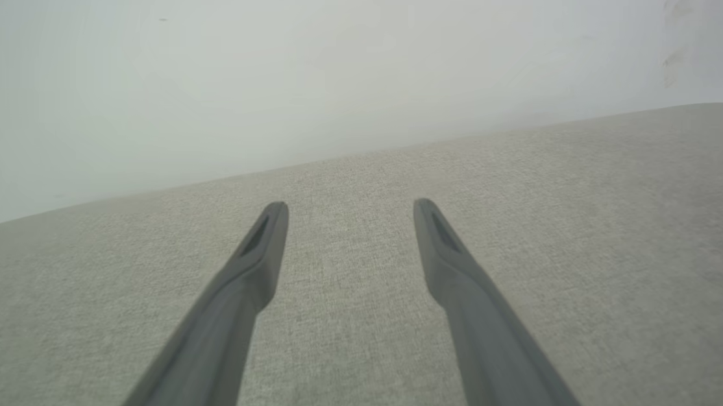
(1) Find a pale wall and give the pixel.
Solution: (341, 60)
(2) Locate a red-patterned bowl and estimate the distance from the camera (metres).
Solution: no red-patterned bowl in view
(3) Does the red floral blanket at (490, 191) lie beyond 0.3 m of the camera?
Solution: no red floral blanket in this image
